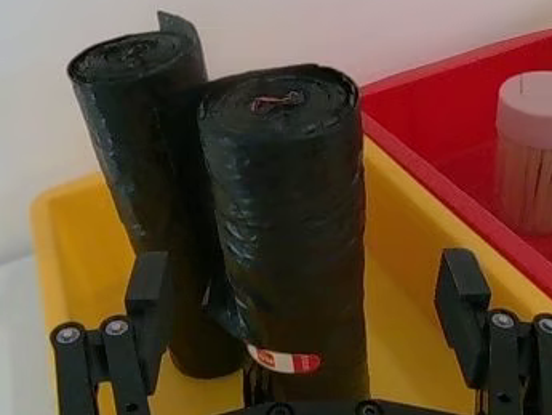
The actual distance between the point at (28,112) and the point at (429,20) is close to 0.29 m.
The actual distance between the point at (402,234) and the point at (488,95) is close to 0.17 m.
The distance separating the point at (468,104) and the point at (74,265) is roughly 0.28 m.
The camera is separated from the point at (488,95) by 0.44 m.
The distance from the camera to the point at (23,169) is 0.40 m.
Of the point at (402,234) and the point at (28,112), the shallower in depth is the point at (402,234).
